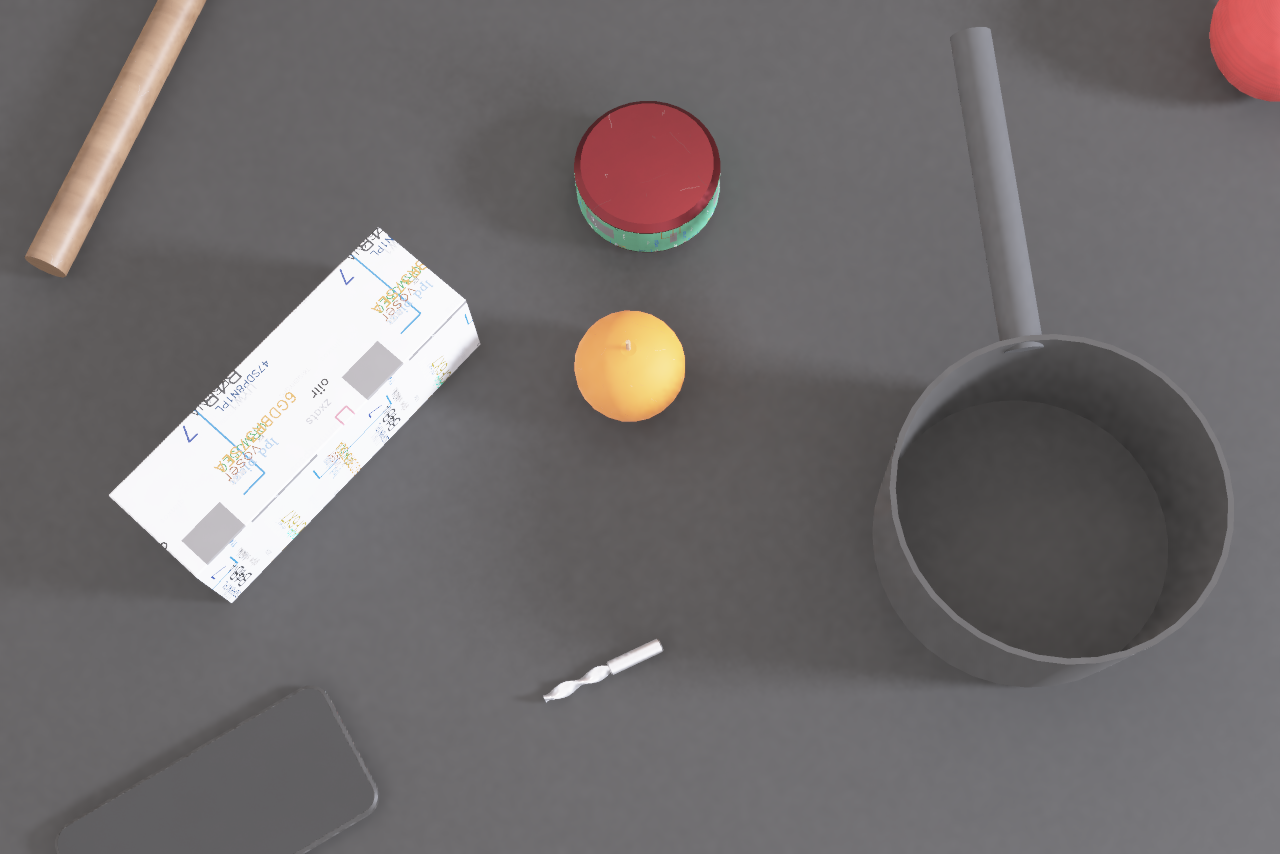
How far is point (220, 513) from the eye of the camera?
82.0 centimetres

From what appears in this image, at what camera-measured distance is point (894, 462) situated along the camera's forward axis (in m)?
0.79

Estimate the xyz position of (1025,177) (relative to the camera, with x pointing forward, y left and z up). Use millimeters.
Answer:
(943, -230, 149)

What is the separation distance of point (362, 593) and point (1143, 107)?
54.5cm

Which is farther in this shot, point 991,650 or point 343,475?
point 343,475

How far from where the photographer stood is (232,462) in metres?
0.83

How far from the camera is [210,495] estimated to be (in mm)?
823

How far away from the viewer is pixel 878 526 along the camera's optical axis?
33.37 inches

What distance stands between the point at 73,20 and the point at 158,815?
49.5 centimetres

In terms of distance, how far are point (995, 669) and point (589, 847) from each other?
0.23 meters

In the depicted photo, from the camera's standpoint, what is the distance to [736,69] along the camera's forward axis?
0.97 m

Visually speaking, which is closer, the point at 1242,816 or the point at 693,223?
the point at 1242,816

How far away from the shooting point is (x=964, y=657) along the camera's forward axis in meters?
0.82

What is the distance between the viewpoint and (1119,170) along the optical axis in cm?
94.3

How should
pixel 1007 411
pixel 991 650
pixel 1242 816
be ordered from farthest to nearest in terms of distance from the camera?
pixel 1007 411
pixel 1242 816
pixel 991 650

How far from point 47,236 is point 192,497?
20.7 centimetres

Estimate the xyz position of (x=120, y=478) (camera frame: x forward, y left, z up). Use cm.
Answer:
(89.9, 29.5, -2.9)

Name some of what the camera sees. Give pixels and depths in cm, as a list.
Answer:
- pot [1044, 472]: 88.4 cm
